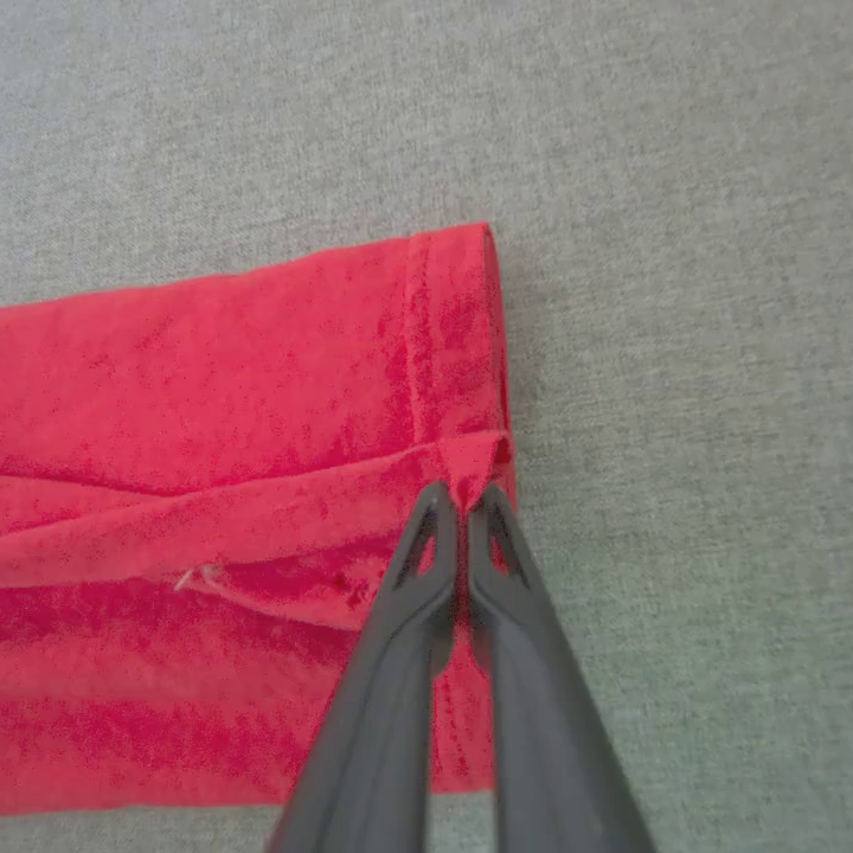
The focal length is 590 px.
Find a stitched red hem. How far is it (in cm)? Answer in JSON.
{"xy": [456, 345], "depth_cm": 11.6}
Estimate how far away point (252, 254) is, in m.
0.147
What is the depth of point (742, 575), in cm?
11.3
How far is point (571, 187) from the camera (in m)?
0.136
